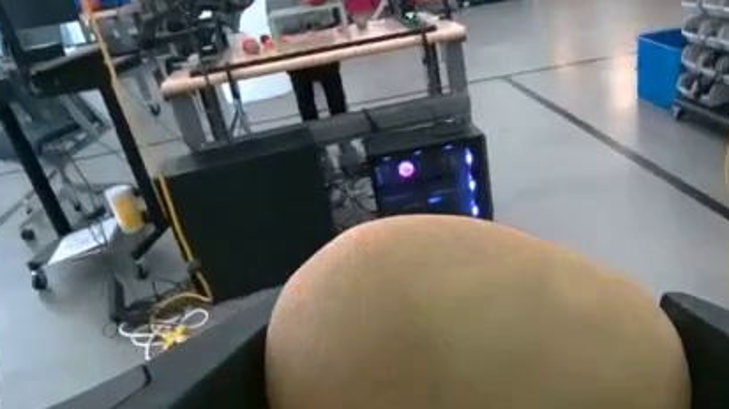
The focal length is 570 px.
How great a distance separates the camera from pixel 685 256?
6.750ft

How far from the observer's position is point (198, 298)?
7.890 ft

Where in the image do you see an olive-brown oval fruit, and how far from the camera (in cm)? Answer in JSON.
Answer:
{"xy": [477, 369], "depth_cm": 7.6}

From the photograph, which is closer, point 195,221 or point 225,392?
point 225,392

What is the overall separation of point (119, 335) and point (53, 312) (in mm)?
489

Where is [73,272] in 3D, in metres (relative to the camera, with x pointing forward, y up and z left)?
(2.962, -0.337, 1.414)

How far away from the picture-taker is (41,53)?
2.355m

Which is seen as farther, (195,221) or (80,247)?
(80,247)

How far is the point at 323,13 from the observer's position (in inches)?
111.01

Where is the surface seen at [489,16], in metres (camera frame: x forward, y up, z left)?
(5.888, 1.954, -1.312)

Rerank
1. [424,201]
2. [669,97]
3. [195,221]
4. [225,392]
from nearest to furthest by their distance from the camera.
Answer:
1. [225,392]
2. [195,221]
3. [424,201]
4. [669,97]

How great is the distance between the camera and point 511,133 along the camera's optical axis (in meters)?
3.561

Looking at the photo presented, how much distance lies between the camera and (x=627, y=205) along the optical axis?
2486 millimetres

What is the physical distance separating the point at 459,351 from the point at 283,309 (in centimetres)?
2.9

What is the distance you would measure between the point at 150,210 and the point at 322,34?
1202 millimetres

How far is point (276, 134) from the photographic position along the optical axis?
234.3 centimetres

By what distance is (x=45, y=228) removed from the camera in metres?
3.491

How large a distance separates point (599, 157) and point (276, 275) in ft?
6.045
